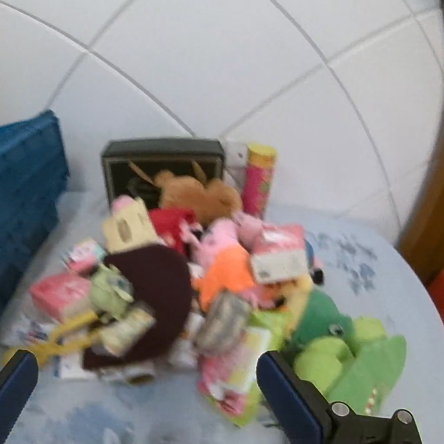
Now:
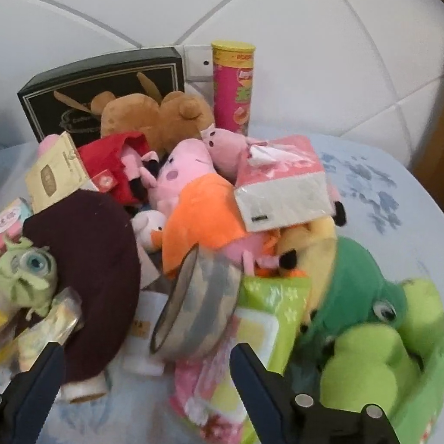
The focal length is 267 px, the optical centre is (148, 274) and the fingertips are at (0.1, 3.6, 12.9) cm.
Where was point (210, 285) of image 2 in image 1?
[232, 310]
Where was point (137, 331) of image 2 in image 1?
[182, 335]
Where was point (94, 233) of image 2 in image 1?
[165, 272]
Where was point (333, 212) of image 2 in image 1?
[311, 275]
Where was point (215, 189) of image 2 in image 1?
[238, 255]
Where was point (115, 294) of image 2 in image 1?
[175, 311]
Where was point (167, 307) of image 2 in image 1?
[204, 323]
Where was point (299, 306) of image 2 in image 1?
[284, 327]
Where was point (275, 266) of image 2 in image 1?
[271, 306]
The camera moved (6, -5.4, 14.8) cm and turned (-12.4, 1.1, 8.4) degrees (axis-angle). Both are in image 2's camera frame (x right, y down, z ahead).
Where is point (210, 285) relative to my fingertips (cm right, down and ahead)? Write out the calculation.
In image 1: (232, 310)
Lens distortion: small
Corrected for the turn = (232, 310) rotated by (12.4, -1.1, -8.4) degrees = (226, 240)
Disparity in y = 240 - 285 = -45 px
Pixels from centre = 240 - 274 = -34 px
Depth = (focal length * move down - pixels from centre * move ahead) / disparity = (267 * (-5.4) - (-34) * 14.8) / (-45) = (-1441.8 - (-503.2)) / (-45) = -938.6 / (-45) = 20.9 cm
Right of the camera ≈ 5.0 cm
Down from the camera ≈ 0.9 cm
From the fingertips = (right, down, depth) - fingertips = (5.0, 0.9, 20.9) - (0.1, 3.6, 12.9) = (4.9, -2.7, 8.0) cm
Between the fingers? no
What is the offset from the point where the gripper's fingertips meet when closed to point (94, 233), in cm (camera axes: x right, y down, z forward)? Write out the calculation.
In image 1: (165, 272)
Lens distortion: small
Corrected for the turn = (165, 272) rotated by (12.4, -1.1, -8.4) degrees = (155, 211)
Disparity in x = 155 - 94 = 61 px
Pixels from centre = 155 - 148 = 7 px
Depth = (focal length * move right - pixels from centre * move ahead) / disparity = (267 * 6 - 7 * 14.8) / 61 = (1602 - 103.6) / 61 = 1498.4 / 61 = 24.6 cm
Right of the camera ≈ -5.1 cm
Down from the camera ≈ -3.9 cm
From the fingertips = (right, down, depth) - fingertips = (-5.1, -3.9, 24.6) - (0.1, 3.6, 12.9) = (-5.2, -7.5, 11.7) cm
Between the fingers? no
